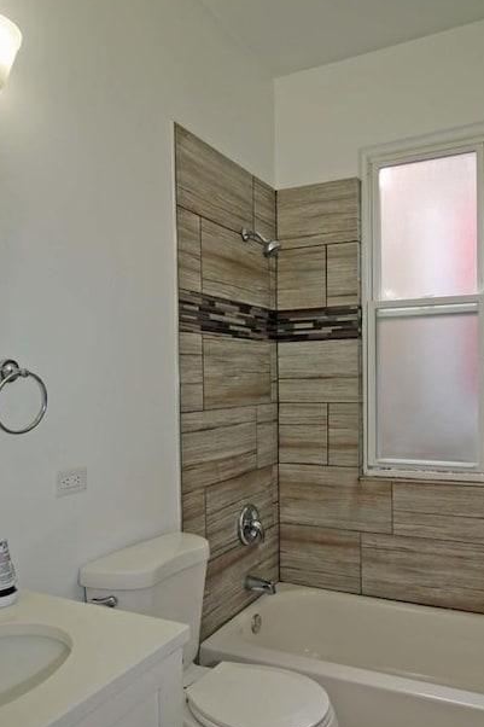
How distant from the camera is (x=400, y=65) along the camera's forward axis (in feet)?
8.51

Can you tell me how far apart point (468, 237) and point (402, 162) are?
1.58 feet

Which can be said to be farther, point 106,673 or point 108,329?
point 108,329

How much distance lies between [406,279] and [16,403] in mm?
1840

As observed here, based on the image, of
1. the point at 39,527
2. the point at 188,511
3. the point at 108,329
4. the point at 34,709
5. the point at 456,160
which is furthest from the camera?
the point at 456,160

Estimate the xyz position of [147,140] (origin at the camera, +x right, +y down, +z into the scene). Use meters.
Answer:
(-0.32, -0.77, 2.00)

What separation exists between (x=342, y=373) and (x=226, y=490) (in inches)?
32.0

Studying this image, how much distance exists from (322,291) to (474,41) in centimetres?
125

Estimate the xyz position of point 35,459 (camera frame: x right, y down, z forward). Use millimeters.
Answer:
(-552, 262, 1528)

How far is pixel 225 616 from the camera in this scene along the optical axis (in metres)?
2.30

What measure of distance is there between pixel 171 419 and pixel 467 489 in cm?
134

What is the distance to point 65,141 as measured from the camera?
5.48ft

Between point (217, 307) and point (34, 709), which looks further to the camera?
point (217, 307)

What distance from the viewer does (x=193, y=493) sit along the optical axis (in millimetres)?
2159

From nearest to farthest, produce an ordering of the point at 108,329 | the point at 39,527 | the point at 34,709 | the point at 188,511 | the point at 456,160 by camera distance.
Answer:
the point at 34,709 → the point at 39,527 → the point at 108,329 → the point at 188,511 → the point at 456,160

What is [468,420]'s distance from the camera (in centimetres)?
244

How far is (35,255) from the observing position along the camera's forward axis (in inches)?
61.3

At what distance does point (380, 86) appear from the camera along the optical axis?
8.67 ft

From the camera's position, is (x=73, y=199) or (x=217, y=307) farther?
(x=217, y=307)

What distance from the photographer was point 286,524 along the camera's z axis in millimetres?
2794

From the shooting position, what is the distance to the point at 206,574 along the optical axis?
217 cm

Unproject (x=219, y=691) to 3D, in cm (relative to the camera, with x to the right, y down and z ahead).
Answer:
(-7, 100, 164)

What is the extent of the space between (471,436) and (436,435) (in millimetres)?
157
